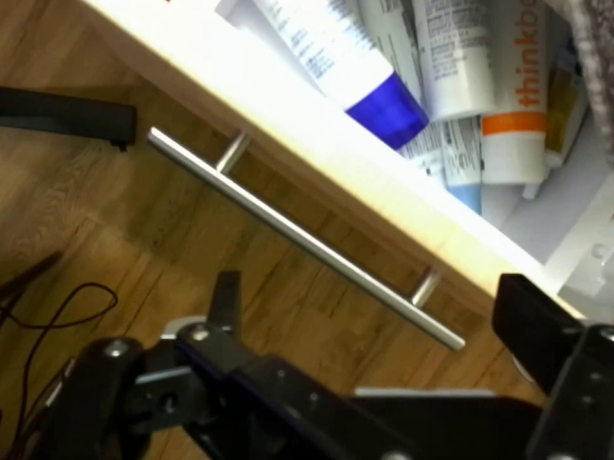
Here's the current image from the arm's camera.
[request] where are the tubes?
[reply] in the open drawer
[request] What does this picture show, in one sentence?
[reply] A wrist camera view looking down at an open drawer of tubes, with its metal bar handle over a wood-look floor and parts of a black gripper in the foreground.
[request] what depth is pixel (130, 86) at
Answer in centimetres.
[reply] Somewhere near 89 centimeters.
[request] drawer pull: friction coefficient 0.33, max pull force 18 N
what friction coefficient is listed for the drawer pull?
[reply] 0.33
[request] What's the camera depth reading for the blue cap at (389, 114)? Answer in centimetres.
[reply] It's roughly 26 centimeters from the lens.
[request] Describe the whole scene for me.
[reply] An open drawer with a light wood front and a silver bar handle holds several tubes, one with a dark blue cap and one with an orange band. Below it is a wood-look floor, with a thin black cable on the left. Black gripper parts show along the bottom and right edges.
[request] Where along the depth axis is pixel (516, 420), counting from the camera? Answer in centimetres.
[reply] Somewhere near 9 centimeters.
